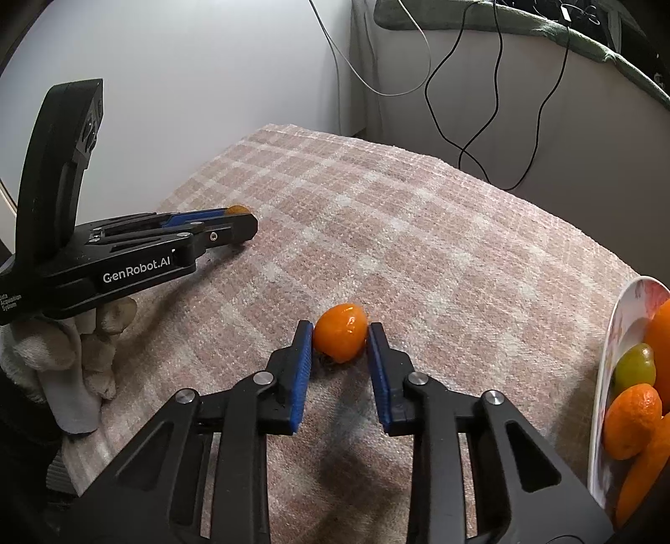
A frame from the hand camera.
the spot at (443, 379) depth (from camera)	108 millimetres
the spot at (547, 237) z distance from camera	147 millimetres
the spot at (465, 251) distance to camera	151 millimetres
